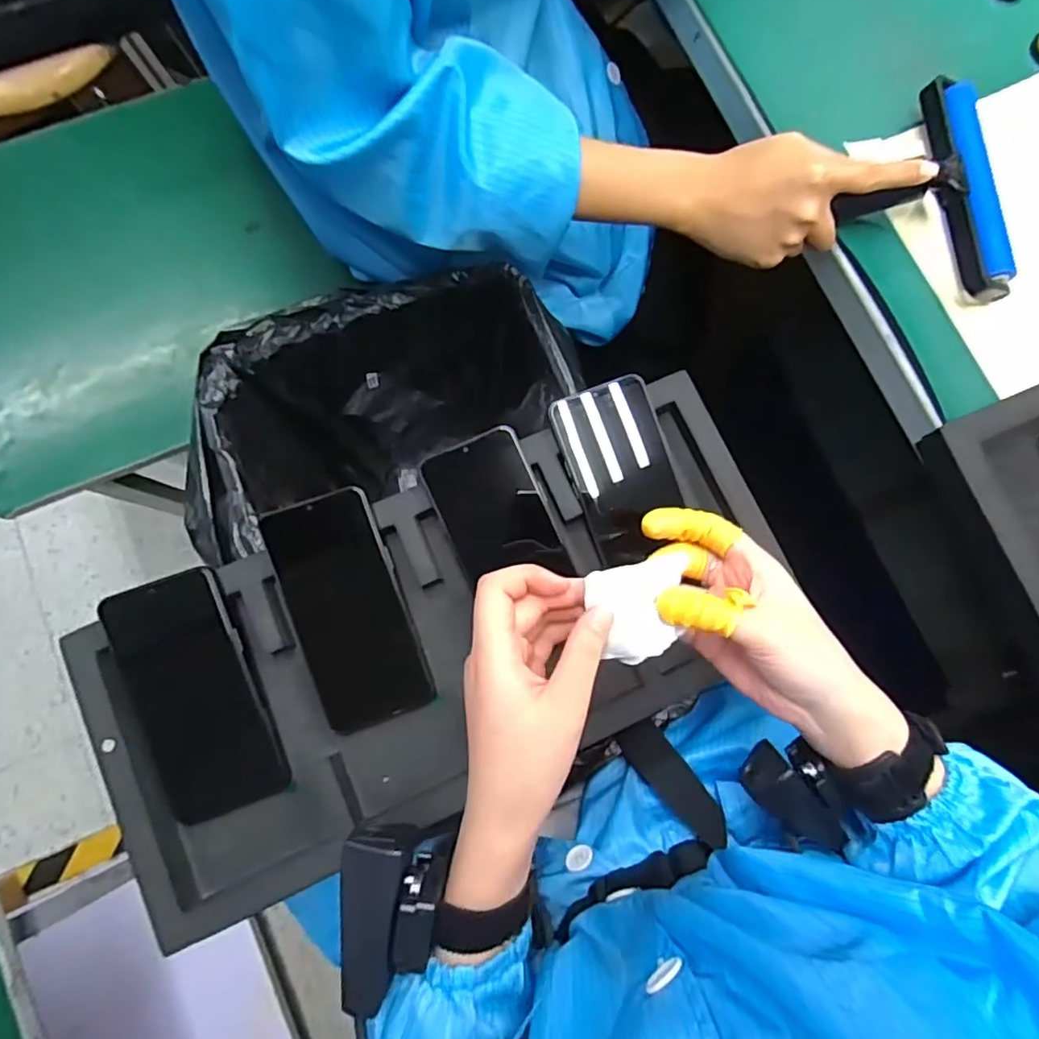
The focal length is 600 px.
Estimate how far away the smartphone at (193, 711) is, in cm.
40.5
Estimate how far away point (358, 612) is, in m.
0.418
